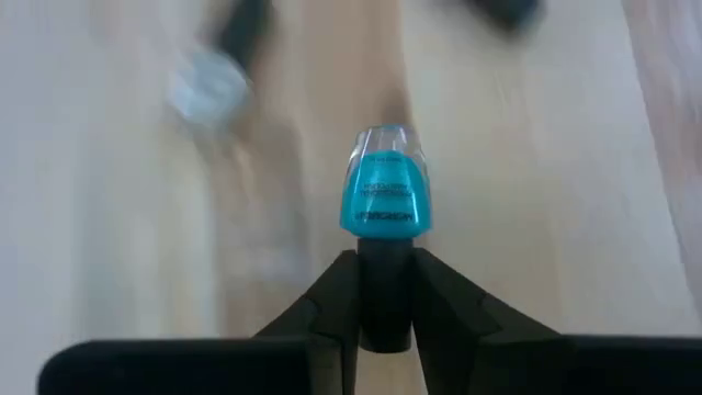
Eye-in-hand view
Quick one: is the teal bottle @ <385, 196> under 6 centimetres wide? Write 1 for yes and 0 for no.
1

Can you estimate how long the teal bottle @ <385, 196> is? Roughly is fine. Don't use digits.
Three centimetres

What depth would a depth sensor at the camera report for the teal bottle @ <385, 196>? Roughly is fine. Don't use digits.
Ten centimetres

